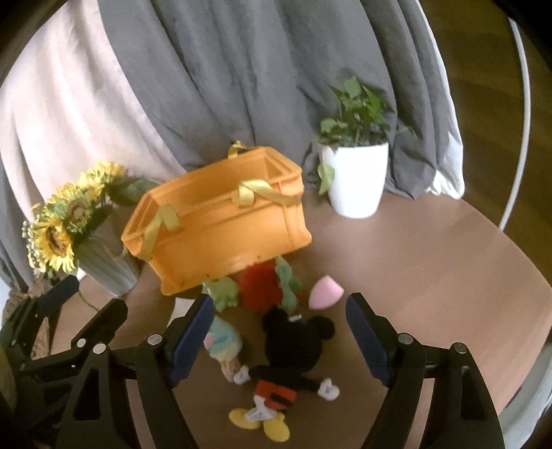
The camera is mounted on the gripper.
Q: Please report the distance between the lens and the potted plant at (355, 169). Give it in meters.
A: 0.330 meters
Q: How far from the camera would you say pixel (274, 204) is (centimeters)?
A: 30.9 centimeters
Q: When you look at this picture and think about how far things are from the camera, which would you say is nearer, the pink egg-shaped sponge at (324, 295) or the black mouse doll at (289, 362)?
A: the black mouse doll
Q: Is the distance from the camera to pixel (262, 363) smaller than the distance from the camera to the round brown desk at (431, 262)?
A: yes
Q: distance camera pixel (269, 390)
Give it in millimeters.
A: 170 millimeters
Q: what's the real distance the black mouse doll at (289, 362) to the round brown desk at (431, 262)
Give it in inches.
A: 10.7 inches
